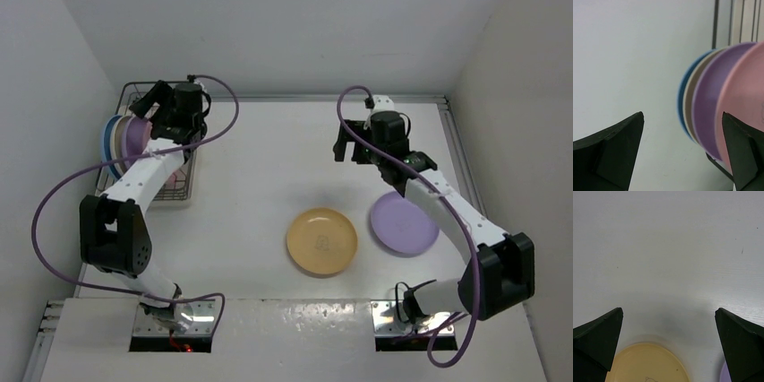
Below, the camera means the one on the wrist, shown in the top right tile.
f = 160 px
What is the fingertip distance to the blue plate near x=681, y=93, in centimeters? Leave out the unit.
11.3
